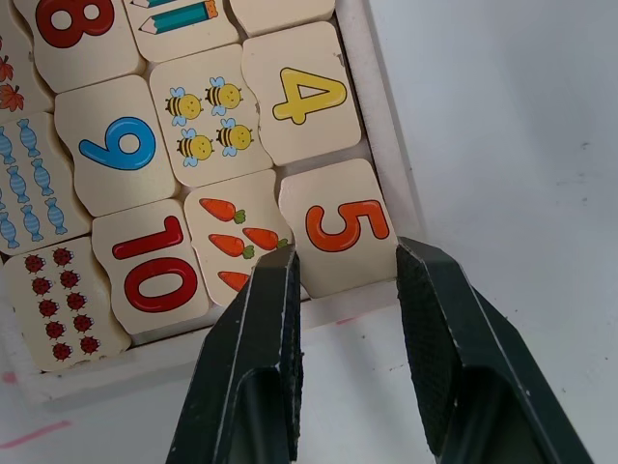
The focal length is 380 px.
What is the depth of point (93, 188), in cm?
10.7
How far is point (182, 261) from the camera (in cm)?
10.9
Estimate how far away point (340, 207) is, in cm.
10.7
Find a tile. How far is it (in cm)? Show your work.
Position in the image: (205, 101)
Opposite edges: (192, 55), (226, 179)
Apparent size = √((226 - 192)² + (179 - 55)²) = 129 px
Real size ≈ 3.5 cm
Distance from the camera = focal length × real size / apparent size = 380 × 3.5 / 129 = 10.3 cm
